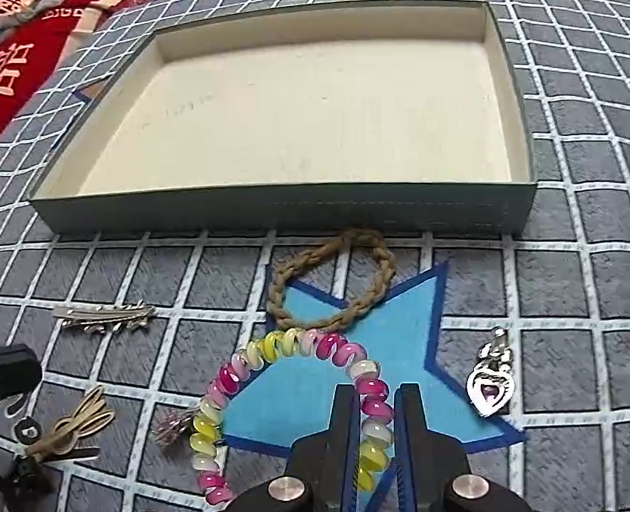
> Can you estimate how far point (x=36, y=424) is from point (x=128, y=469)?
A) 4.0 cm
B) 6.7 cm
B
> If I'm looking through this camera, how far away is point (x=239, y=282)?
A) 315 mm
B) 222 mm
B
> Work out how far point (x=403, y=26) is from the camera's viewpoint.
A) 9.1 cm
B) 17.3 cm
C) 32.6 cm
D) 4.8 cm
C
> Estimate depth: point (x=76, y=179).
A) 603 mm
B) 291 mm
B
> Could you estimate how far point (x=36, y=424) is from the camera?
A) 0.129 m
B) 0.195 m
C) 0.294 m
B
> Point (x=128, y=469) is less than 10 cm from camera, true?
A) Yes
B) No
B
